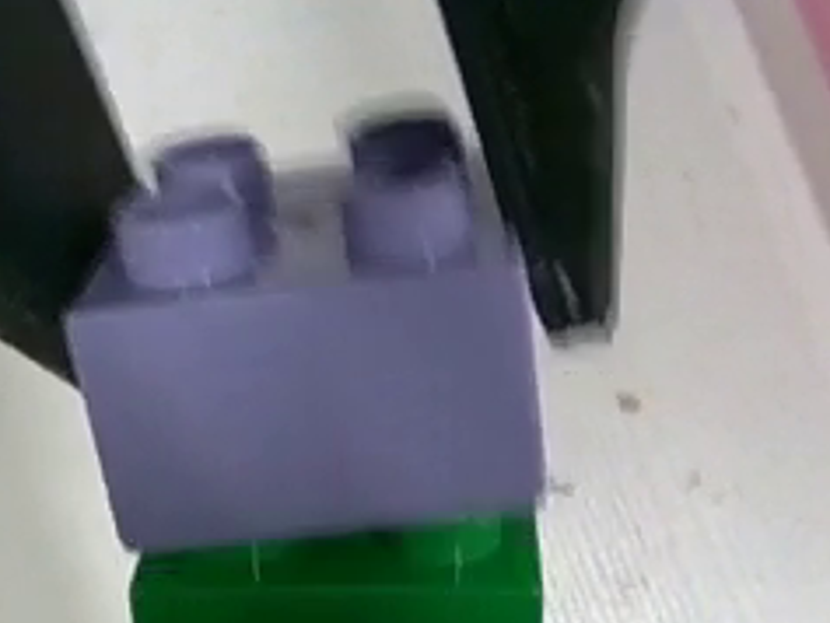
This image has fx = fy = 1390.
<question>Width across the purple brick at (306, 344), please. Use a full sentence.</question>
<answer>In reality, the purple brick at (306, 344) is 1.2 in wide.</answer>
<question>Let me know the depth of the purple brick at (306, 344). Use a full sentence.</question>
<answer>Along the camera's viewing axis, the purple brick at (306, 344) is 3.7 in out.</answer>
